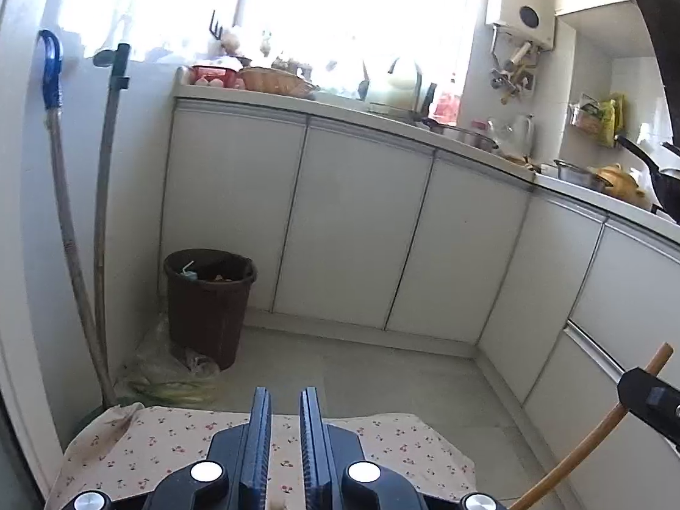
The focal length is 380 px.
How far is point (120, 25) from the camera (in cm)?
50.0
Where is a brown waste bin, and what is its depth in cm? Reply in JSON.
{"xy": [208, 307], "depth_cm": 94.0}
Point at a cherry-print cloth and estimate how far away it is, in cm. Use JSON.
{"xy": [130, 447], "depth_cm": 46.3}
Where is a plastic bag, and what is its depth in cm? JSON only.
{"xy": [164, 378], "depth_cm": 93.9}
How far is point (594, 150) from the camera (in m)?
1.140
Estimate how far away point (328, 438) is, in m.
0.088
